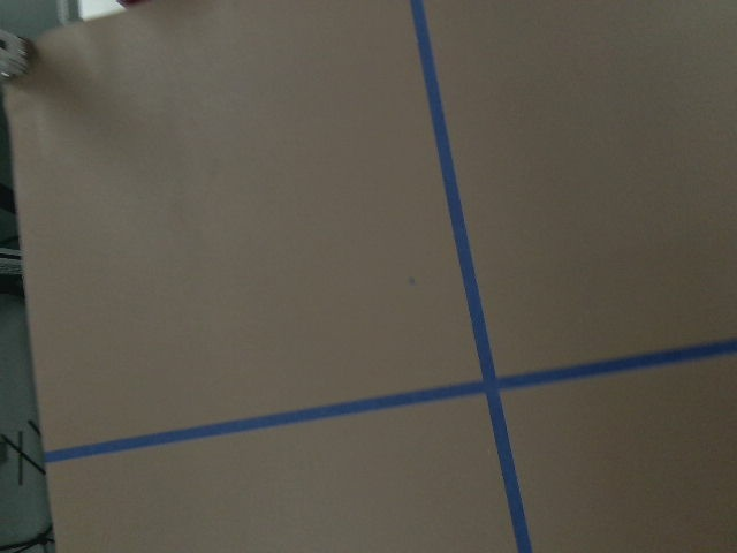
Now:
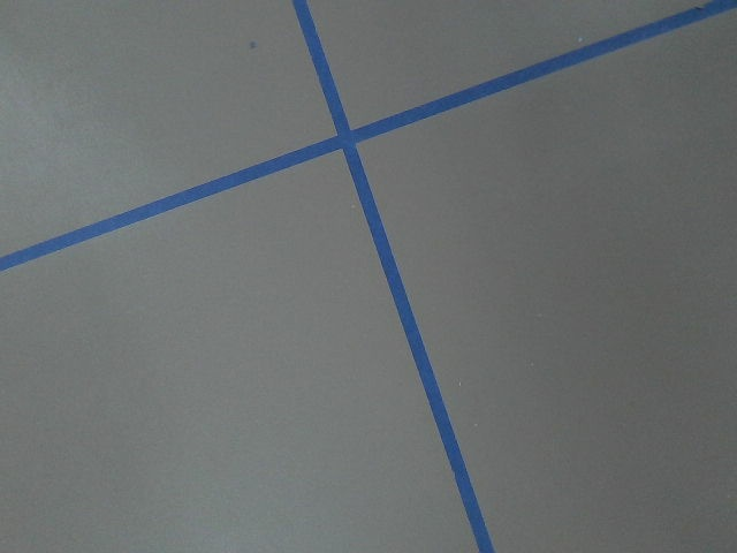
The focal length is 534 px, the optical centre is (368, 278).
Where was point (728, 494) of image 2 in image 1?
out of view
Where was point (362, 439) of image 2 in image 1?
out of view
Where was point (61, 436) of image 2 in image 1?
out of view
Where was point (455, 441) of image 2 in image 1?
out of view
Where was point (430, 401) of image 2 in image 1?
out of view
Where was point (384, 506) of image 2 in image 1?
out of view
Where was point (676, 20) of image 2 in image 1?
out of view
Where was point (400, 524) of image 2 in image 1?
out of view
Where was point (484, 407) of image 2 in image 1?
out of view
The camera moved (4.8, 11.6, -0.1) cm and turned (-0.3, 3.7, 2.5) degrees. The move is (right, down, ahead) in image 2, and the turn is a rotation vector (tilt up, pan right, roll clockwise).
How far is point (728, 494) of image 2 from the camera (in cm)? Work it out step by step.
Same point in image 1: out of view, so can't triangulate
Depth ≈ 37.7 cm
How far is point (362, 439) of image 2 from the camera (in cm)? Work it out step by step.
Same point in image 1: out of view, so can't triangulate
Depth ≈ 39.3 cm
